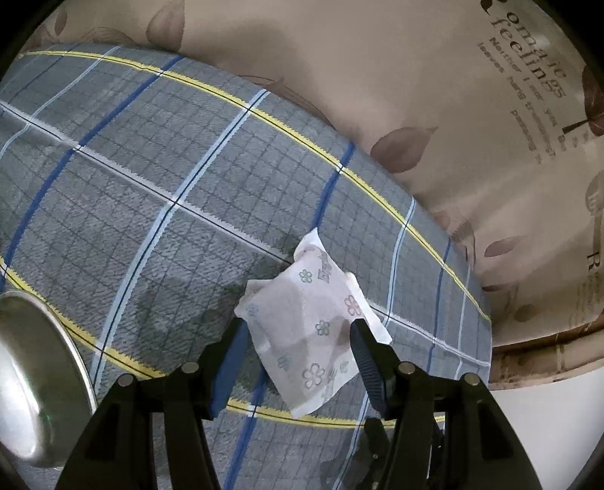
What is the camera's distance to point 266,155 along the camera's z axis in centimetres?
17.9

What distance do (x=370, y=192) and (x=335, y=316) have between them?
0.473 feet

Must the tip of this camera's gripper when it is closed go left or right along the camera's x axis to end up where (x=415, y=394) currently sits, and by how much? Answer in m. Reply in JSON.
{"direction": "right", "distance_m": 0.039}

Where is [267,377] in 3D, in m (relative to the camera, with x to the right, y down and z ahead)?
(-0.020, 0.079, 0.140)

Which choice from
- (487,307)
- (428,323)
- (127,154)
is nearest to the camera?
(127,154)

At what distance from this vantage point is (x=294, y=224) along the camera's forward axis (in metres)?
0.180

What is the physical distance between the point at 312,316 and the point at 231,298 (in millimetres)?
52

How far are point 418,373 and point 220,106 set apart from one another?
0.755ft

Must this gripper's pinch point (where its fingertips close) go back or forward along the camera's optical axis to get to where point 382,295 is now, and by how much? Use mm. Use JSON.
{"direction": "forward", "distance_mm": 80}

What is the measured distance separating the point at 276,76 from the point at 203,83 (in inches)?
2.75

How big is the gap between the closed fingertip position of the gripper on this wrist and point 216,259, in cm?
6.4

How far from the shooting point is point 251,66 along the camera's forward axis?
0.159 m

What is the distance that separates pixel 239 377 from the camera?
130 mm

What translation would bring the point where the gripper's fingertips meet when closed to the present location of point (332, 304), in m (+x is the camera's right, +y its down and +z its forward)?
(0.022, -0.006, 0.012)

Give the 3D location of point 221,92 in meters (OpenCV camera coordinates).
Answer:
(-0.070, -0.154, 0.163)

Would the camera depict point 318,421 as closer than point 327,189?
Yes

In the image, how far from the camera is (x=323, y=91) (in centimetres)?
17.8

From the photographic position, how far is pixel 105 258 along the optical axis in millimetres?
106

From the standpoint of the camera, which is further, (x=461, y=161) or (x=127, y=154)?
(x=461, y=161)

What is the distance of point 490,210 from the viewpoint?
0.233 metres

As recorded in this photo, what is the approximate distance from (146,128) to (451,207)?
0.349 meters

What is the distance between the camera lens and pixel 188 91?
151mm

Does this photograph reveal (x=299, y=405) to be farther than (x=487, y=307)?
No

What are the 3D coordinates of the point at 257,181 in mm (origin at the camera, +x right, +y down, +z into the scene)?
(-31, -61, 173)

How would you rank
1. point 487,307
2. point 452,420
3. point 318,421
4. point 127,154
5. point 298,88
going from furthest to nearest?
point 487,307 → point 298,88 → point 318,421 → point 127,154 → point 452,420

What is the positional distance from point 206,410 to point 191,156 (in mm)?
163

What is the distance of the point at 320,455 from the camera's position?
0.137 m
